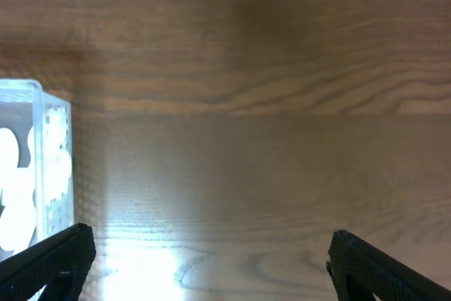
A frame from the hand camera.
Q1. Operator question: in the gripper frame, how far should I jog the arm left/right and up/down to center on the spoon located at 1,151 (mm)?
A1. Left by 247 millimetres, down by 63 millimetres.

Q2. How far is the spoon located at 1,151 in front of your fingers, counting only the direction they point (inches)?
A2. 8.4 inches.

